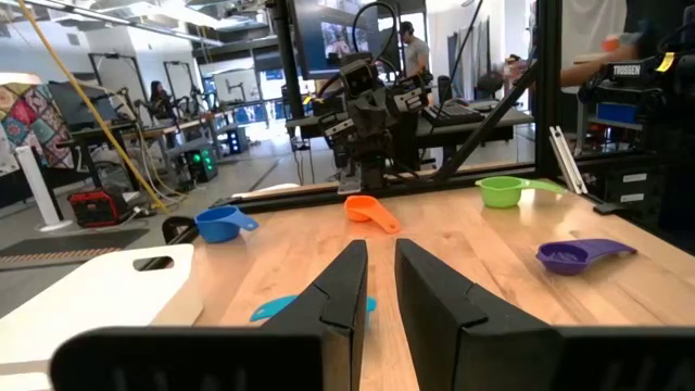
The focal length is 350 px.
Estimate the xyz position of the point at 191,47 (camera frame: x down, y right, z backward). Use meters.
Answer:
(-2.308, -2.416, -5.320)

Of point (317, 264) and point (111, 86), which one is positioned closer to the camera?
point (317, 264)

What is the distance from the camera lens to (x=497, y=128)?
0.882 m

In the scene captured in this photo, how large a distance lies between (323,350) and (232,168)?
5.254 meters

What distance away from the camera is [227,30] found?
525.8cm

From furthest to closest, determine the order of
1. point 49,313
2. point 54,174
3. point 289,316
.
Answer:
point 54,174 > point 49,313 > point 289,316

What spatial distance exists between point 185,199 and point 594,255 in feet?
13.431

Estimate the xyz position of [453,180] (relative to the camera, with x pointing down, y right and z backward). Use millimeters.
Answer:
(-38, 219, -747)

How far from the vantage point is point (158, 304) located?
14.42 inches

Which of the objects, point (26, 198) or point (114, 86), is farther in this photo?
point (114, 86)

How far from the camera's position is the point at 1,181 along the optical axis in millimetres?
3982

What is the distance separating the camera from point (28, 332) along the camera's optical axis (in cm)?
33.1

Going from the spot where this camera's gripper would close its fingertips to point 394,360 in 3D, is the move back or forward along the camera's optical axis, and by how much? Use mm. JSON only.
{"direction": "forward", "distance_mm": 211}

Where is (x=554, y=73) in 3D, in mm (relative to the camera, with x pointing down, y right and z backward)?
(-237, 386, -660)

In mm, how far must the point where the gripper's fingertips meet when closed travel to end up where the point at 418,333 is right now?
30

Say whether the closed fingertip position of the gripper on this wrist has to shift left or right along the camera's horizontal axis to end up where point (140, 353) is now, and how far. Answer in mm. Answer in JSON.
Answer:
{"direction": "left", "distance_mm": 31}

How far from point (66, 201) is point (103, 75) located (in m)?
1.694

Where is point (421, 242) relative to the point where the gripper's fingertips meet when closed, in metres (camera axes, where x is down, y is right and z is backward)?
(0.048, 0.099, -0.425)

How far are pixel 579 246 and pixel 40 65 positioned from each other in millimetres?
5783

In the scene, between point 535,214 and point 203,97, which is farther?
point 203,97

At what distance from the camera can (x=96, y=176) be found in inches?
150.94

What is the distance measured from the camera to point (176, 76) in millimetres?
5114

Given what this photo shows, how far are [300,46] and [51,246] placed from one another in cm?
356.1

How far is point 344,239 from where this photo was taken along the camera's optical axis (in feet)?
1.907

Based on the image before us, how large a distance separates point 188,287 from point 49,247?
3856 mm

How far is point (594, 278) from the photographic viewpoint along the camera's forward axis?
1.281 ft

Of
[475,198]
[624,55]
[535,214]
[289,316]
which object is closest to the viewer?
[289,316]
